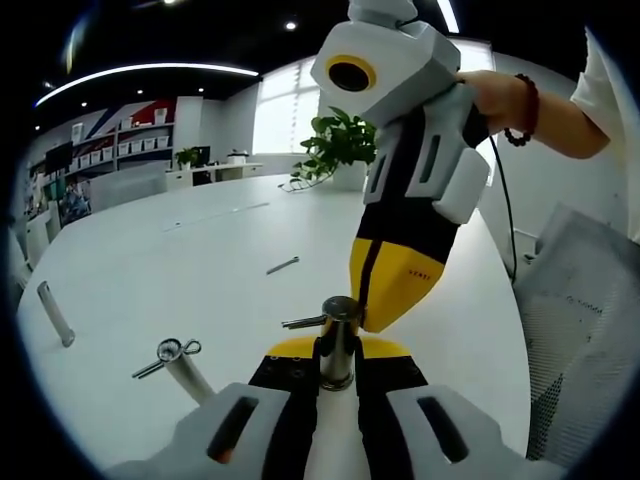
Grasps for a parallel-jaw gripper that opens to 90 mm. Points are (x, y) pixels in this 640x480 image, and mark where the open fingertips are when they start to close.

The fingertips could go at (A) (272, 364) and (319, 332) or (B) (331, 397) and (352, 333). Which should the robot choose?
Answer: A

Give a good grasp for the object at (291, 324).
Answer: [[268, 371], [325, 330]]

